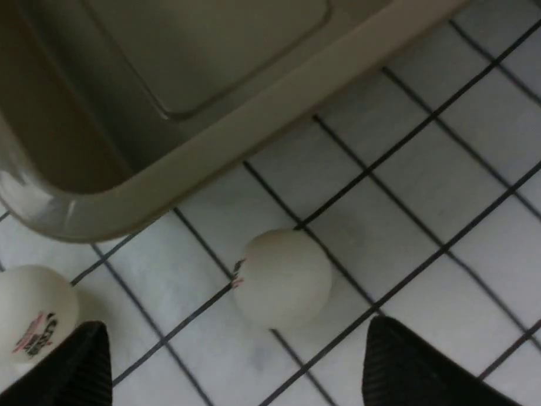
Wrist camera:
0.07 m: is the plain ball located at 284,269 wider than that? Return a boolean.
false
